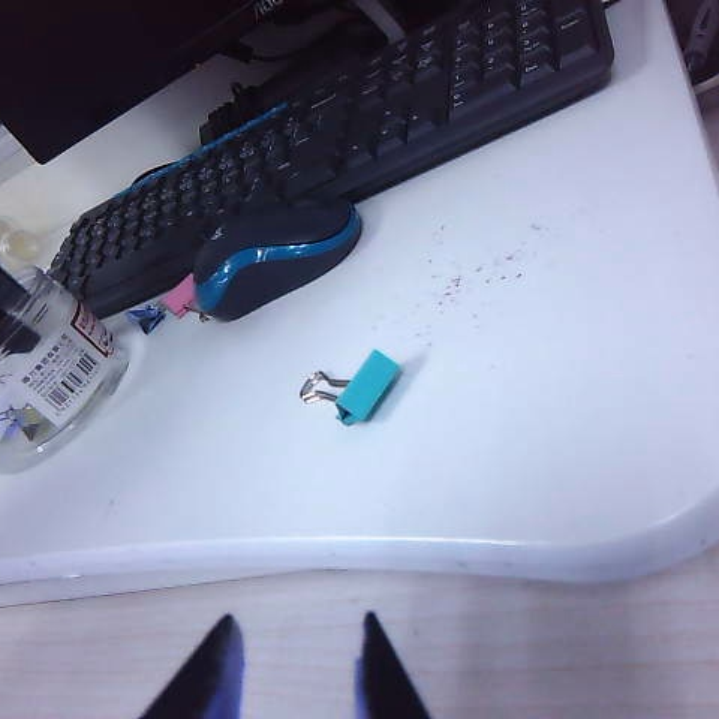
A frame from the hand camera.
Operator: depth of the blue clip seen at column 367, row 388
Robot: about 0.241 m
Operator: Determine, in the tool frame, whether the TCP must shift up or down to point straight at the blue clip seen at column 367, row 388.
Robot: down
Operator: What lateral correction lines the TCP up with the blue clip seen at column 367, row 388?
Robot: 0.006 m to the right
